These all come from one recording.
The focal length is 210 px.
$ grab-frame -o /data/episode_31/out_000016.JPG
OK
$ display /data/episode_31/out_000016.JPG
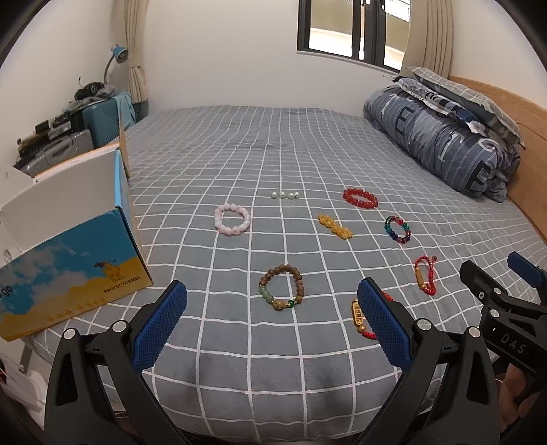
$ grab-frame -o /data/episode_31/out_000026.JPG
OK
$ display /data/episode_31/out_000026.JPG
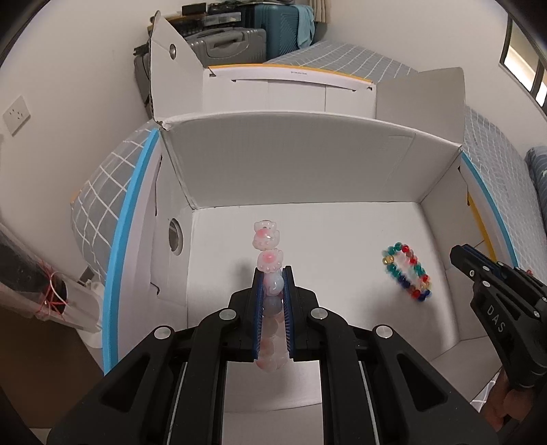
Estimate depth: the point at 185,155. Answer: Approx. 6.5 inches
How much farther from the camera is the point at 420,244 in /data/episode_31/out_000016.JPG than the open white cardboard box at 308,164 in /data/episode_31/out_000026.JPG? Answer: 4.5 inches
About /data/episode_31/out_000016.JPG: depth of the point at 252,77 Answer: Approx. 39.5 inches
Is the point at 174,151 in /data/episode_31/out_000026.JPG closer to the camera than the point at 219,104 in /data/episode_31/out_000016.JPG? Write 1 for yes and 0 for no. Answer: 1
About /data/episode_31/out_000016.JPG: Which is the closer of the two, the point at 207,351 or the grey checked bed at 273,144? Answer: The point at 207,351
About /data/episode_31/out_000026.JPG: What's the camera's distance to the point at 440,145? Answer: Approx. 6.6 inches
